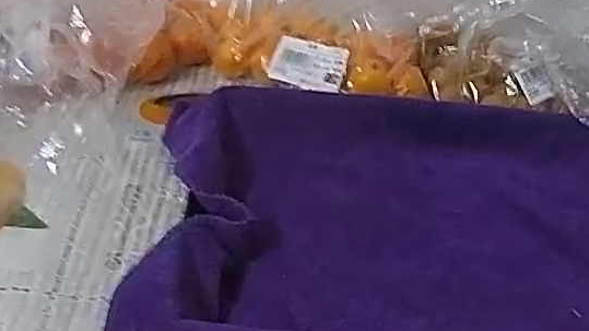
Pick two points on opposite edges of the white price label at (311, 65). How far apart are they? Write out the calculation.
Physical size ≈ 5.9 cm
Edge pixels: (272, 56), (345, 73)
Size in pixels = sqrt((345 - 272)^2 + (73 - 56)^2) = 75 px
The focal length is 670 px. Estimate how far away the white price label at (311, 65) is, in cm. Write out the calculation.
Distance from the camera = focal length * physical size / size in pixels = 670 * 5.9 / 75 = 52.7 cm
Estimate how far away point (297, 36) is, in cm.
52.0
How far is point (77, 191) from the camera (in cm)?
40.0
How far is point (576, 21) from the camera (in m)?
0.497
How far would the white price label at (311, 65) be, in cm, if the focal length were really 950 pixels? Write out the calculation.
Distance from the camera = focal length * physical size / size in pixels = 950 * 5.9 / 75 = 74.7 cm
